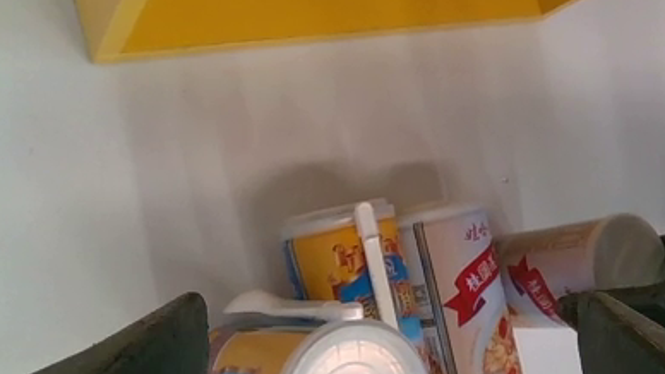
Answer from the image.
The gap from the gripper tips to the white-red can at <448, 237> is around 0.239 metres.
